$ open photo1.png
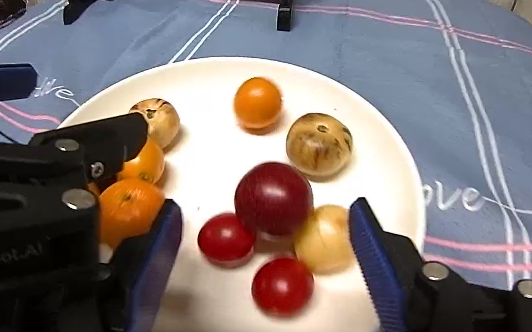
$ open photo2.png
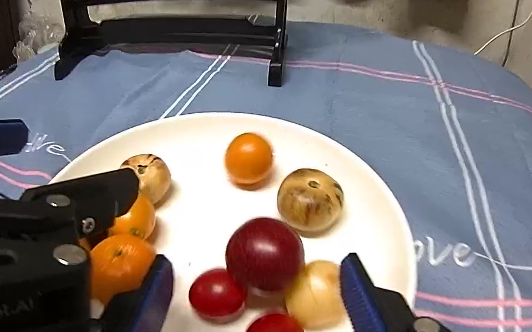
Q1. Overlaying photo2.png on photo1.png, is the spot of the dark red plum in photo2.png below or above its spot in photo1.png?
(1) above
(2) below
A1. (2) below

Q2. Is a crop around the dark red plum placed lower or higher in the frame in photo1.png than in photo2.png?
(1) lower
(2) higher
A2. (2) higher

